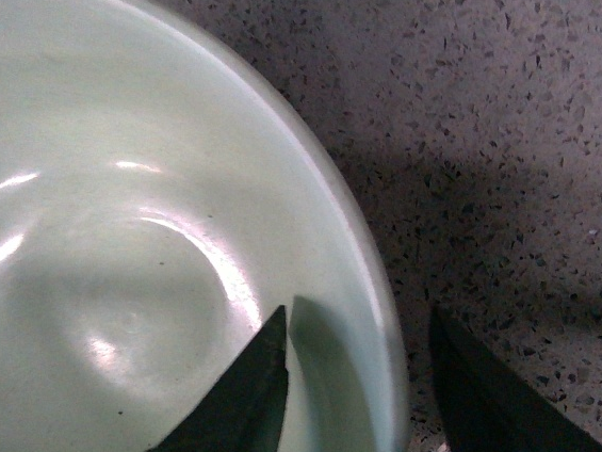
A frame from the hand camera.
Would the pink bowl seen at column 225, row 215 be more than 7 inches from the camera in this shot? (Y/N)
I don't see the pink bowl anywhere in the frame.

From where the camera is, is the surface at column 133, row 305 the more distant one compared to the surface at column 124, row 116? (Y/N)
Y.

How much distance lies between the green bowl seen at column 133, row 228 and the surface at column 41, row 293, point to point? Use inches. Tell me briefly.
Estimated: 1.3 inches.

